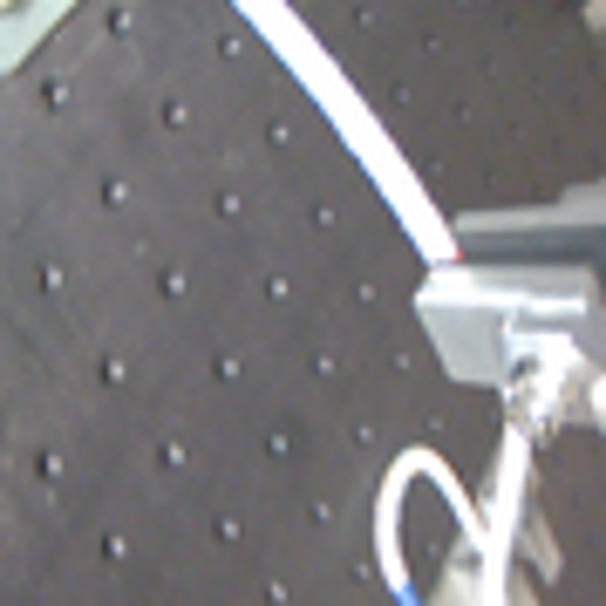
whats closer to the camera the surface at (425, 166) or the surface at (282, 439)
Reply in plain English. It looks like the surface at (282, 439) is nearer.
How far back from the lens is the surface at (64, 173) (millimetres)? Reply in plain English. Estimated at 172 millimeters.
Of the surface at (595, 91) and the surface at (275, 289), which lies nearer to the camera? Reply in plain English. Closer: the surface at (275, 289)
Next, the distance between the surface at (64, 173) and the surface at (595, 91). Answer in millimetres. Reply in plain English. Somewhere around 263 millimeters.
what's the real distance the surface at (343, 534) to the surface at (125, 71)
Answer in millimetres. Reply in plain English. My estimate is 127 millimeters.
